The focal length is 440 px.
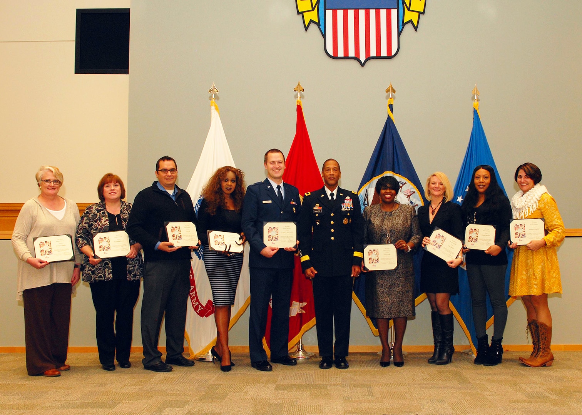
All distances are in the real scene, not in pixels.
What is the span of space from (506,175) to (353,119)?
5.68ft

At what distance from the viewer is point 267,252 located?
11.3 feet

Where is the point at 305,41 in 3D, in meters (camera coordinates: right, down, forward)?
(0.16, -1.82, 4.76)

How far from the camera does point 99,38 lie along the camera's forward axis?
527 cm

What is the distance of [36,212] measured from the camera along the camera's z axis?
11.6 feet

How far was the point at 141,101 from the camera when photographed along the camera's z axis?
4684mm

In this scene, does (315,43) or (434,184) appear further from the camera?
(315,43)

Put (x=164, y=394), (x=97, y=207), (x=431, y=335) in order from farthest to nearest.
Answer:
1. (x=431, y=335)
2. (x=97, y=207)
3. (x=164, y=394)

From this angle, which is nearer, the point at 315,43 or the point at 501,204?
the point at 501,204

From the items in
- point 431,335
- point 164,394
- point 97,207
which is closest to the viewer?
point 164,394

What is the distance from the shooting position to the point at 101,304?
11.7 ft

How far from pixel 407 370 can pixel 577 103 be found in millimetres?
3432

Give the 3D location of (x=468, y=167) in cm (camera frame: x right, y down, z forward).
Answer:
(178, -40, 437)

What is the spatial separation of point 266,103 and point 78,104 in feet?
7.79

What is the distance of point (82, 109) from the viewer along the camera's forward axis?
17.3 feet

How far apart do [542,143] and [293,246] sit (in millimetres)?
3076

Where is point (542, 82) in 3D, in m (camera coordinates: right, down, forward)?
(2.69, -1.35, 4.66)

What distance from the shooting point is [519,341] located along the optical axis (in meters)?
4.44

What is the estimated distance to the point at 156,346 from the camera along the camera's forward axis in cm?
367

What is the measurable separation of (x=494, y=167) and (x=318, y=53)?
2.20 metres

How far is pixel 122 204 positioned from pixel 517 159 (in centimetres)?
400

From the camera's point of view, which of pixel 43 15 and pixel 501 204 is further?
pixel 43 15

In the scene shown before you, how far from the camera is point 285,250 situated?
141 inches
